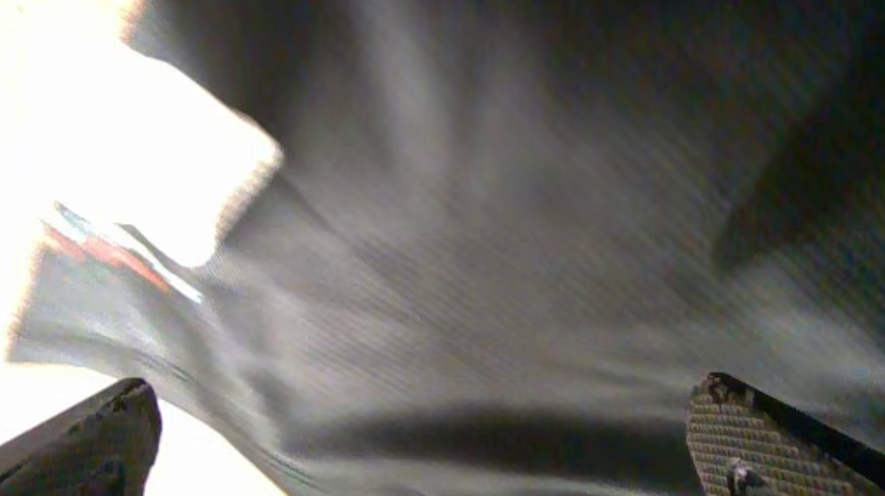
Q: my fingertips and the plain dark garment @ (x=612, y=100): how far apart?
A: 59 mm
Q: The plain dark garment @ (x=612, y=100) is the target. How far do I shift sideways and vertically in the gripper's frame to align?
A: 29 mm to the right and 49 mm up
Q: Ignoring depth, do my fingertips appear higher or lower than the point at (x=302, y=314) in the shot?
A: lower
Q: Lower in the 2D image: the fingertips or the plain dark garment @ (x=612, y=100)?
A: the fingertips
